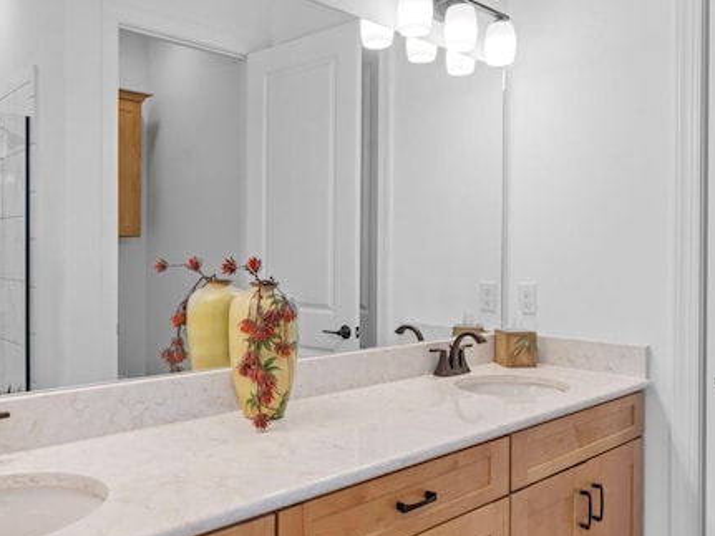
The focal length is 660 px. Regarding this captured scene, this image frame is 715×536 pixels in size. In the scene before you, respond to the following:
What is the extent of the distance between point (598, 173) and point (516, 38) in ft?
2.03

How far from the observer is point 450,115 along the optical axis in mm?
2352

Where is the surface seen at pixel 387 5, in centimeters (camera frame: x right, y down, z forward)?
(9, -83, 209)

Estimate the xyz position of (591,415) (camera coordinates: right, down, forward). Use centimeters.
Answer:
(65, 41, 190)

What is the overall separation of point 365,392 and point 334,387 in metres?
0.09

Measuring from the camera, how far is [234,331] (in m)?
1.49

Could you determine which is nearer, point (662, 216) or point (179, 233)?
point (179, 233)

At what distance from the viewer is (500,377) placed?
220 cm

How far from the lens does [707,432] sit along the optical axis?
2050mm

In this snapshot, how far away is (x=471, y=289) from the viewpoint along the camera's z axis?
2.42 metres

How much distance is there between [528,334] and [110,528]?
66.9 inches

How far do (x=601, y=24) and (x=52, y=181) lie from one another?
184cm

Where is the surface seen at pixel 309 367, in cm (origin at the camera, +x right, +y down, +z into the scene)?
(-13, 27, 180)

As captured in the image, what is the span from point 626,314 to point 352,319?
91 cm

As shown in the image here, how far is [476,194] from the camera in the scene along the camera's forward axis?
2.43 meters

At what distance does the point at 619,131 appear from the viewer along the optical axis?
2.22 m

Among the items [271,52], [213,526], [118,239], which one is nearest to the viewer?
[213,526]

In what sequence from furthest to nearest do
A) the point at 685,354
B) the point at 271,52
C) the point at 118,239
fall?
the point at 685,354, the point at 271,52, the point at 118,239

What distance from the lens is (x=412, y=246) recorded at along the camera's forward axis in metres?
2.20

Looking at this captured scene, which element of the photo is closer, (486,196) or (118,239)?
(118,239)

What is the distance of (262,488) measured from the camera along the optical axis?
3.53ft

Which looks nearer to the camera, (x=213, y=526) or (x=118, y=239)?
(x=213, y=526)

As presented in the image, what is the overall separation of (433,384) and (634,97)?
113 centimetres
